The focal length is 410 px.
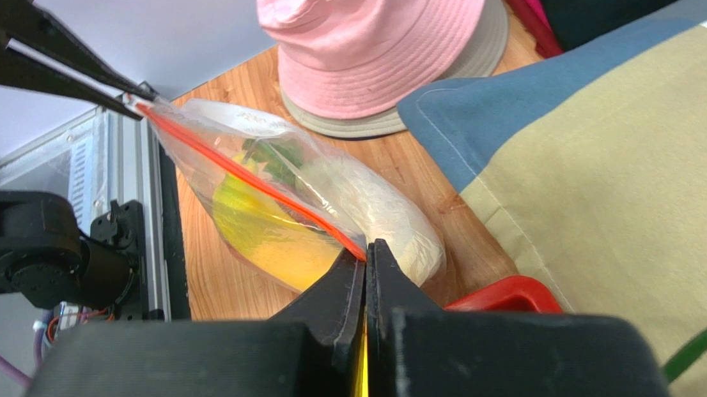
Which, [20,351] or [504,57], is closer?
[504,57]

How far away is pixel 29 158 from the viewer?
63.9cm

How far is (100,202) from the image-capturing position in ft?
1.765

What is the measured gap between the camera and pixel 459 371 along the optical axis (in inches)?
1.23

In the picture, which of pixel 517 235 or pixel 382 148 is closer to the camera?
pixel 517 235

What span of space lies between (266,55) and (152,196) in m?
0.236

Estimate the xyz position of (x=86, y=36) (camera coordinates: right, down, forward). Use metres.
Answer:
(-0.351, -0.215, 0.550)

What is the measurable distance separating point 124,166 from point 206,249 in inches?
8.06

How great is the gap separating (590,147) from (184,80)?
589 millimetres

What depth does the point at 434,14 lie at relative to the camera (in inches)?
14.59

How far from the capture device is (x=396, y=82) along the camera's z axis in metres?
0.401

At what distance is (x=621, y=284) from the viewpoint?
7.99 inches

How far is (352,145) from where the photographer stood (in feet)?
1.451

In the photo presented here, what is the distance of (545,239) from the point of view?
0.254 metres

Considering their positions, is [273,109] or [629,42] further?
[273,109]

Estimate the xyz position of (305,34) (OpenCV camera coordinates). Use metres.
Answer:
(-0.044, -0.151, 0.381)

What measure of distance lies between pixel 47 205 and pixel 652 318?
17.68 inches

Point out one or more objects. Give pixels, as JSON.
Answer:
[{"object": "orange-red zipper", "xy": [250, 181]}]
